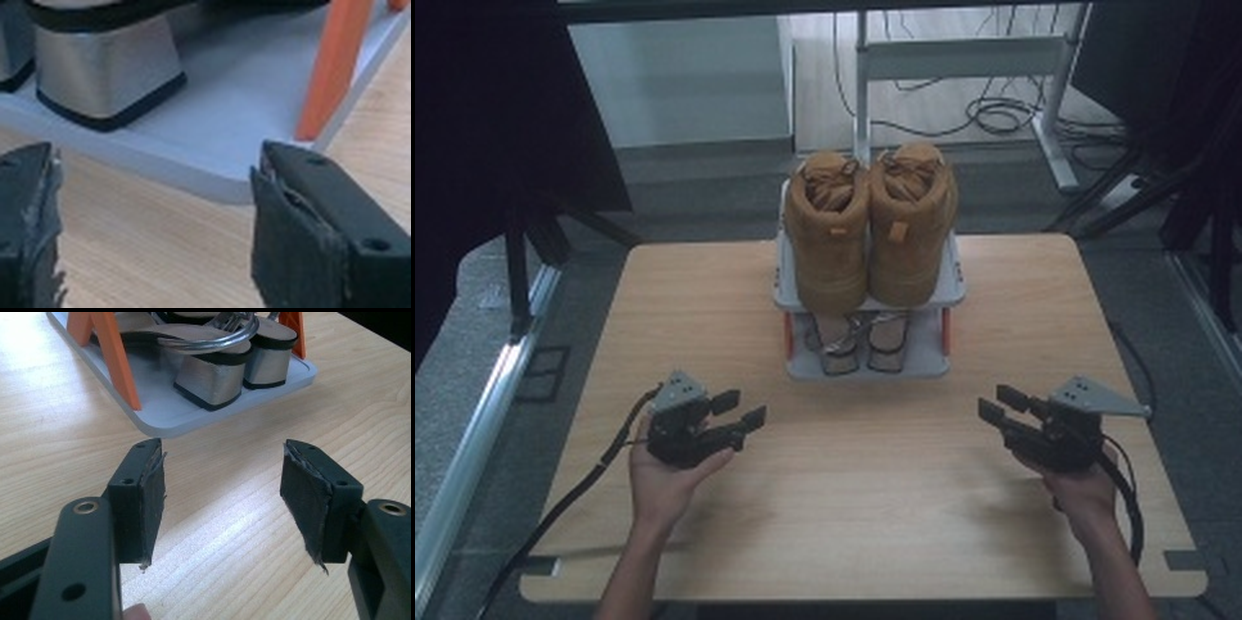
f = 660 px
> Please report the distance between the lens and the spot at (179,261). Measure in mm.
226
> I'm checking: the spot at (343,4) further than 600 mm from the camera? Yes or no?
No
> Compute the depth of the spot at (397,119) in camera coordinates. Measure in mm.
279
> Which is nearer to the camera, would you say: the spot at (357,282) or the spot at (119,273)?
spot at (357,282)
